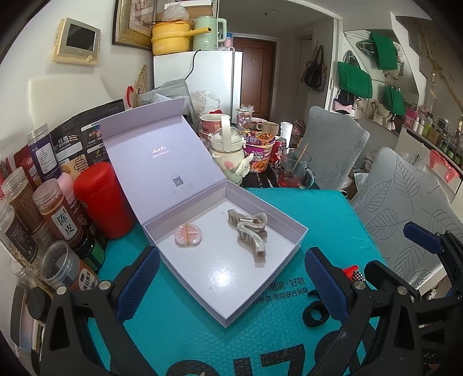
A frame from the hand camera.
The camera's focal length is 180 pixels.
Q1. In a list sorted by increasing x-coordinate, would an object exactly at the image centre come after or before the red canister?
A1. After

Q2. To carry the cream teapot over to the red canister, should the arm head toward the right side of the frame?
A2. No

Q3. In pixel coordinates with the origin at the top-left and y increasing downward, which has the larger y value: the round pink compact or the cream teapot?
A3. The round pink compact

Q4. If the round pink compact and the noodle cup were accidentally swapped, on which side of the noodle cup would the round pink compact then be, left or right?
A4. Right

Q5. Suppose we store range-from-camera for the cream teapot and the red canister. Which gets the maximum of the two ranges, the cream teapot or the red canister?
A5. The cream teapot

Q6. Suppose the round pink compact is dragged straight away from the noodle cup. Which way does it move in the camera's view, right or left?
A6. Left

